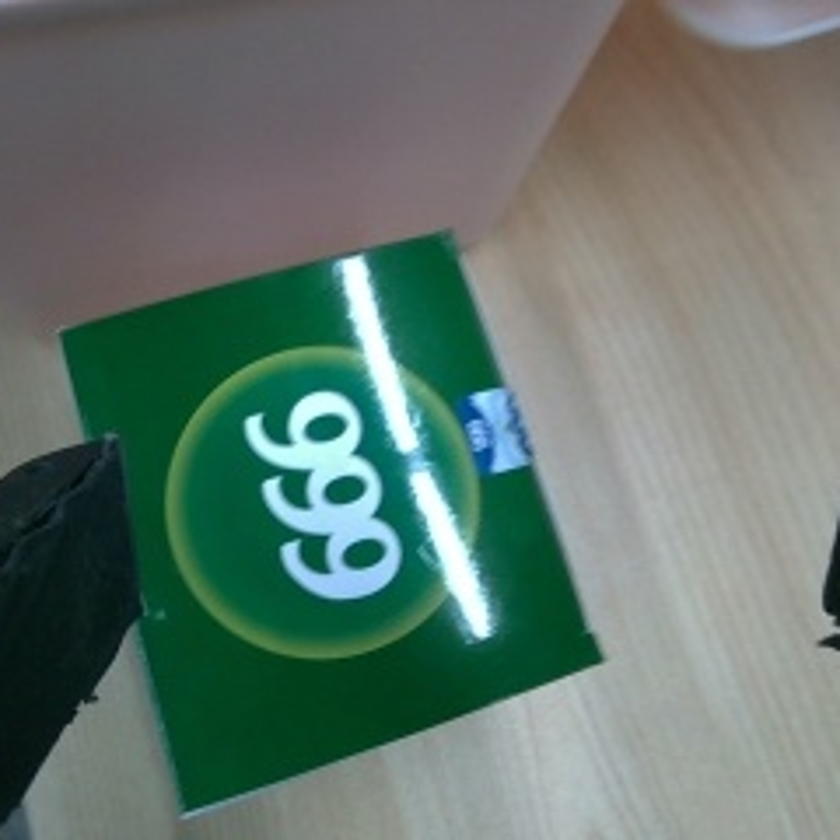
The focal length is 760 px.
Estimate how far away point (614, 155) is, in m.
0.243
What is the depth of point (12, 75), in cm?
10.8
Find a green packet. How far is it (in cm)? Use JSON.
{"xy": [365, 607], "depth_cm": 13.4}
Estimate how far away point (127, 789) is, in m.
0.185
